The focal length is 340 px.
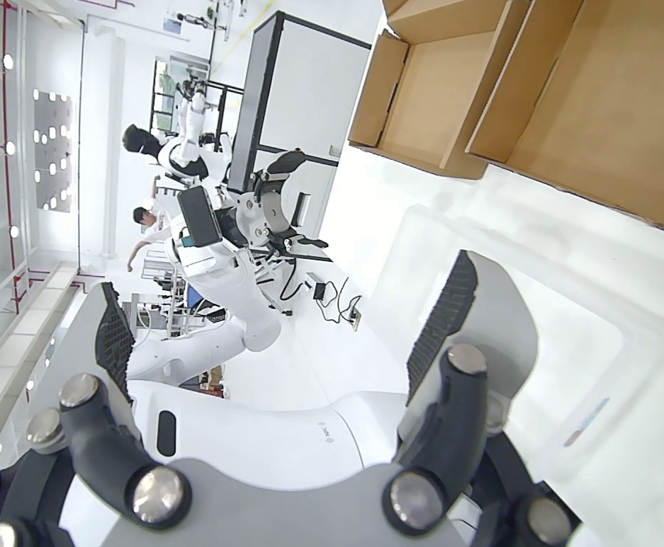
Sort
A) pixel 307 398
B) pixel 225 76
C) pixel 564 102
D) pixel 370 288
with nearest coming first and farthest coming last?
pixel 564 102 → pixel 370 288 → pixel 307 398 → pixel 225 76

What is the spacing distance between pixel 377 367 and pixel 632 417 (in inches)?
69.07

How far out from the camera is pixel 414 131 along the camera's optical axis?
2.089 ft

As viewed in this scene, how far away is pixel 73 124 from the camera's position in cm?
455.7

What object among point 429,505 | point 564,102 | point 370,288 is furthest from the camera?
point 370,288

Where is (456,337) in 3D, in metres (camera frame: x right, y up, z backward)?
(0.031, -0.017, -0.091)

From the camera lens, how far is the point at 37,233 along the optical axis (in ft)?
16.148

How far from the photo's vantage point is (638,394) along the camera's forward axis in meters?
0.320

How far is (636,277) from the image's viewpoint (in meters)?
0.330

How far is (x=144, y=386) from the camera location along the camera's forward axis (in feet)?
1.443

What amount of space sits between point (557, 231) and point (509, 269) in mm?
72

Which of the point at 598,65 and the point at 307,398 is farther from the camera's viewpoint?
the point at 307,398

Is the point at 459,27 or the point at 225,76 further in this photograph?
the point at 225,76

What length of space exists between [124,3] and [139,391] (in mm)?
6098

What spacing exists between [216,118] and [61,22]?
3.954m

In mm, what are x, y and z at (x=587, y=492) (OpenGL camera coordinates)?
(253, -217, -347)

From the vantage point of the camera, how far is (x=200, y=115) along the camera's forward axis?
1635 millimetres

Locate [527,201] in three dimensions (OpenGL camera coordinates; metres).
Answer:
(0.237, 0.088, -0.436)

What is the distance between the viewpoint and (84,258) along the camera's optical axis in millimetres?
5221

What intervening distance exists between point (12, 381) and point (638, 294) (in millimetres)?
6062

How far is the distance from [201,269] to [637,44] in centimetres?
58.9

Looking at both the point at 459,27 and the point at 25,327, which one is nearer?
the point at 459,27

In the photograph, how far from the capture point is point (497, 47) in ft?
1.349
